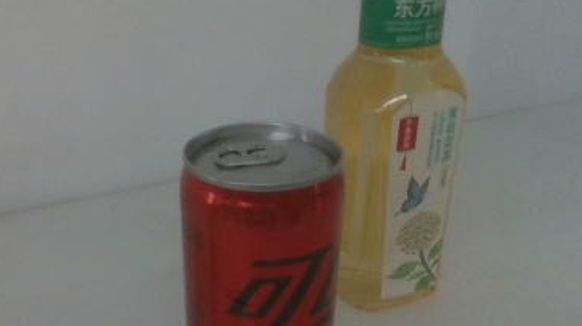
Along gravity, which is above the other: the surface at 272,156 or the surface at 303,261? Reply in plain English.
Of the surface at 272,156 and the surface at 303,261, the surface at 272,156 is higher.
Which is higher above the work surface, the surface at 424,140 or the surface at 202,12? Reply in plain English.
The one that's higher is the surface at 202,12.
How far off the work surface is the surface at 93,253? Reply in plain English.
The surface at 93,253 is 0.0 in above the work surface.
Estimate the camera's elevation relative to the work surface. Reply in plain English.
The lens's height over the work surface is 9.3 in.
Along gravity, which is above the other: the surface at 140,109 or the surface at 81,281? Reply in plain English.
The one that's higher is the surface at 140,109.
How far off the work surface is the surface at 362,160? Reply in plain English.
Relative to the work surface, the height of the surface at 362,160 is 3.6 in.
